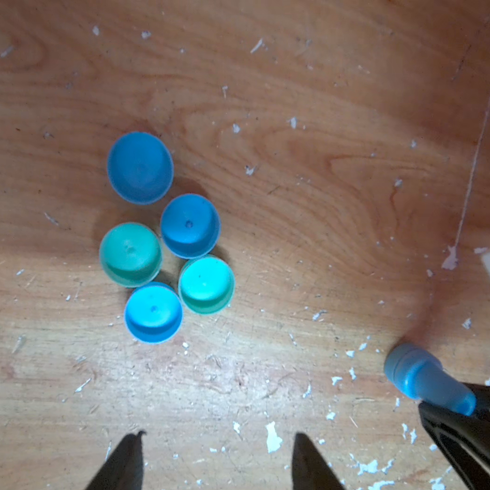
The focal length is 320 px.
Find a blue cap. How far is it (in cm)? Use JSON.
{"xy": [141, 166], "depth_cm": 13.0}
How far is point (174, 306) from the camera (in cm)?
14.8
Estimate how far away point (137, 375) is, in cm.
15.8
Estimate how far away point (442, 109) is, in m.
0.16
